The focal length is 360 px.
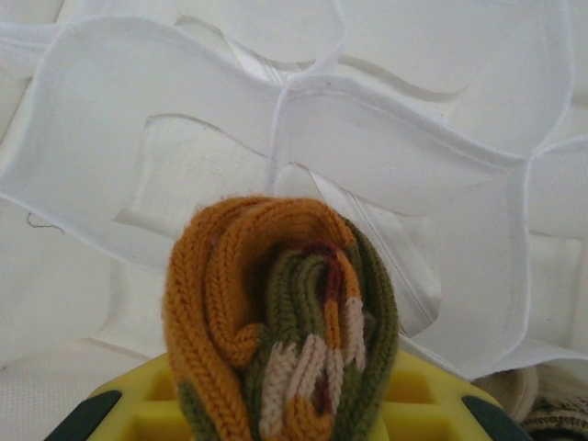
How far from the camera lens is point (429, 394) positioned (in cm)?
6.3

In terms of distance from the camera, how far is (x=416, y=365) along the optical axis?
0.071 meters

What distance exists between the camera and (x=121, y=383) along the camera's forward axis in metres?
0.065

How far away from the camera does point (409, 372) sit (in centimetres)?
6.9

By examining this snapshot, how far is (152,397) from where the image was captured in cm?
6.3

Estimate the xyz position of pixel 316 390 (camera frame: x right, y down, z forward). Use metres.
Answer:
(0.004, 0.026, 0.056)

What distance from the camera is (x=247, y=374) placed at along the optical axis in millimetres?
58

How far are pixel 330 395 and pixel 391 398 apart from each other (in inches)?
0.63

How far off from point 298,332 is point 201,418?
0.019 metres

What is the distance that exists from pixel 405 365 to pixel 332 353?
2.0cm

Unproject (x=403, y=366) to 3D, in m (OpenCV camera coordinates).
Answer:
(0.023, 0.028, 0.070)

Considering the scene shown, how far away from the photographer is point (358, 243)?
0.074 metres

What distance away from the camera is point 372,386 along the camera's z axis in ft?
0.197
